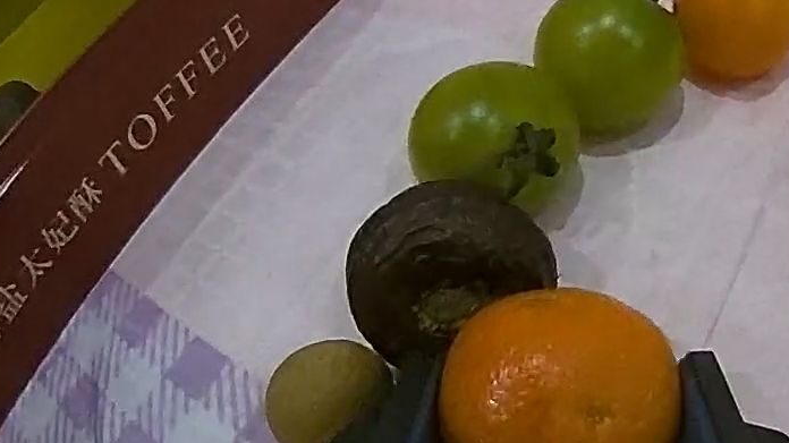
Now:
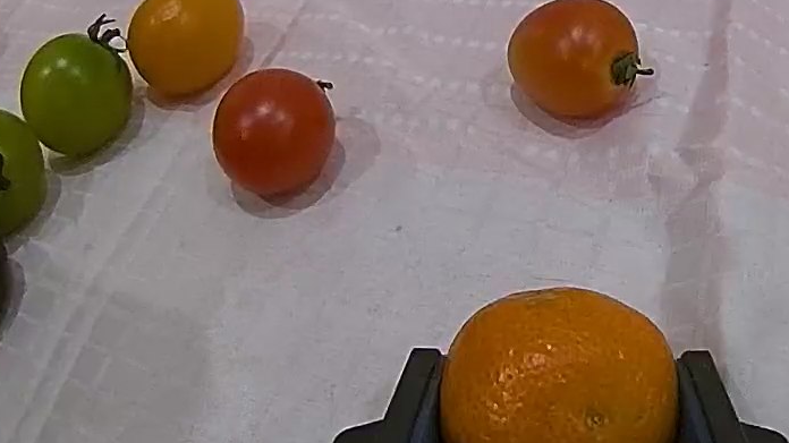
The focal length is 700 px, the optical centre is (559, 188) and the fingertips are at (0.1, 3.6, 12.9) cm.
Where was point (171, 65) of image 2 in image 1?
[734, 47]
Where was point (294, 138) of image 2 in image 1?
out of view
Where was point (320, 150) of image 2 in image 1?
out of view
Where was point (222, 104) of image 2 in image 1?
out of view
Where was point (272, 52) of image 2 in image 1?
out of view
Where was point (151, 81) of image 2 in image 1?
[698, 58]
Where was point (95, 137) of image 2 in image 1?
[632, 116]
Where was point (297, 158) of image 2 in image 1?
out of view
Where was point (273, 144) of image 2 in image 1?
out of view
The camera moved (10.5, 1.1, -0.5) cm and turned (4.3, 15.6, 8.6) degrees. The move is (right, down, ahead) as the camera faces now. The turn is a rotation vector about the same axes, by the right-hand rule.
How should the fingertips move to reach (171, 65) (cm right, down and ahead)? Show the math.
Match in image 1: (734, 47)
Lens distortion: too large to triangulate
Depth ~ 17.7 cm
Right of the camera ~ -11.2 cm
Down from the camera ~ -3.6 cm
From the fingertips = (right, down, depth) - fingertips = (-11.2, -3.6, 17.7) - (0.1, 3.6, 12.9) = (-11.3, -7.2, 4.8) cm
Would closing now pinch that exact spot? no
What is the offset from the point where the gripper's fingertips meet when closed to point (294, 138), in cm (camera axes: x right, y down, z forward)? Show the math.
Match in image 1: out of view, so can't triangulate
Depth ~ 15.3 cm
Right of the camera ~ -6.1 cm
Down from the camera ~ -1.2 cm
From the fingertips = (right, down, depth) - fingertips = (-6.1, -1.2, 15.3) - (0.1, 3.6, 12.9) = (-6.2, -4.8, 2.4) cm
Would closing now pinch that exact spot? no
